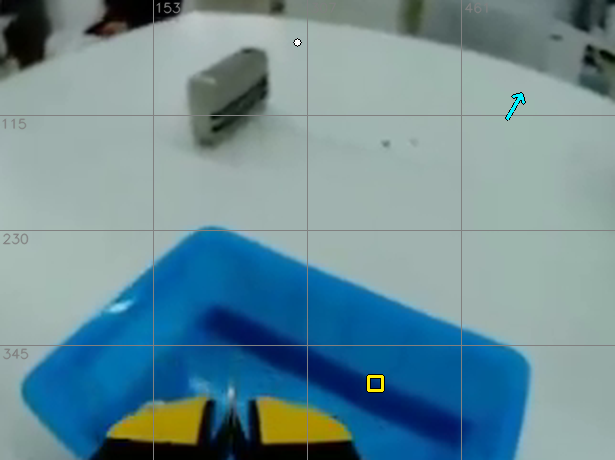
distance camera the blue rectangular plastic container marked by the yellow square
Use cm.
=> Around 18.7 centimetres
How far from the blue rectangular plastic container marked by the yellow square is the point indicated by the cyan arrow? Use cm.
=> Around 59.8 centimetres
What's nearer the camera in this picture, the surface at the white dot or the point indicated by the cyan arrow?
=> The point indicated by the cyan arrow
